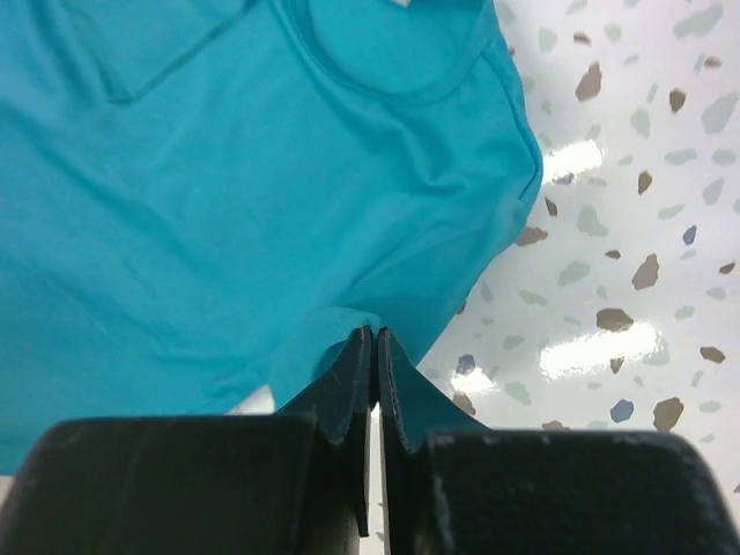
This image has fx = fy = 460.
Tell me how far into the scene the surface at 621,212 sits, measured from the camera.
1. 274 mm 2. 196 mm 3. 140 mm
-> 1
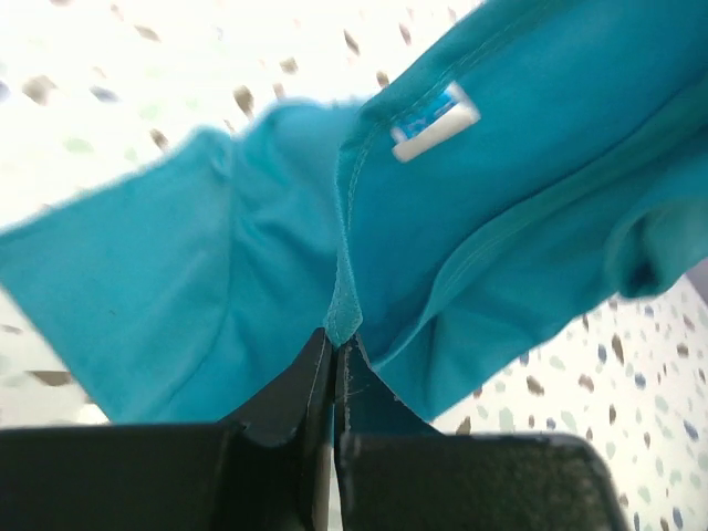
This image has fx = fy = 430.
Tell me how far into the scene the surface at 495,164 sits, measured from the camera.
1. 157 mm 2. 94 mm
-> 1
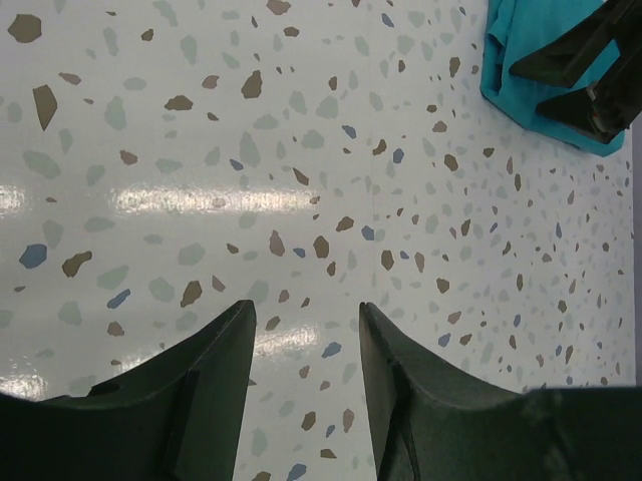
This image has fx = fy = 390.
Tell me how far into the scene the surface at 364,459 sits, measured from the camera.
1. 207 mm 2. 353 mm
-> 2
